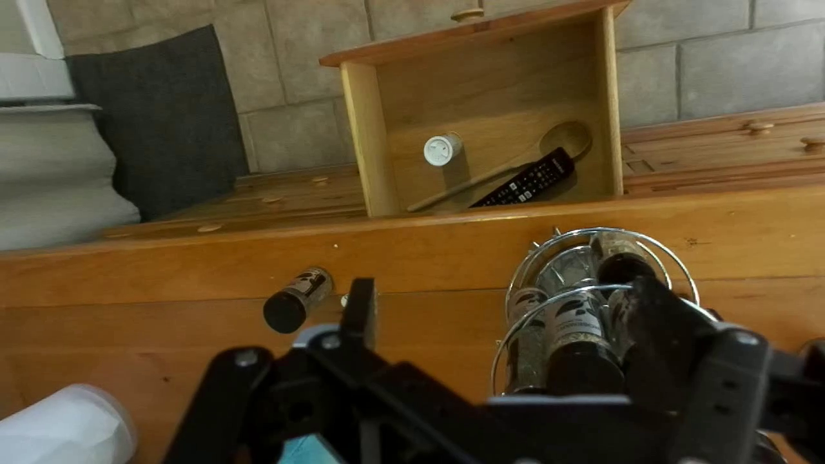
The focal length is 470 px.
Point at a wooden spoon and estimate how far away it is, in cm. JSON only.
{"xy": [566, 139], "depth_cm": 68.8}
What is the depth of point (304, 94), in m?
1.370
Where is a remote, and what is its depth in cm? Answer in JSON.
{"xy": [535, 177], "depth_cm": 69.1}
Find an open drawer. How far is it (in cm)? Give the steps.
Pixel: (483, 35)
Endpoints: (350, 120), (617, 97)
Span in pixels = √((617 − 350)² + (120 − 97)²) = 268 px
True span ≈ 33.7 cm
Depth = focal length × true span ÷ span in pixels = 470 × 33.7 ÷ 268 = 59.1 cm
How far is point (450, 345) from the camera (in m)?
0.570
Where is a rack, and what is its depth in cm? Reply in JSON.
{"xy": [600, 230], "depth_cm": 46.4}
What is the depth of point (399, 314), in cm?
57.2
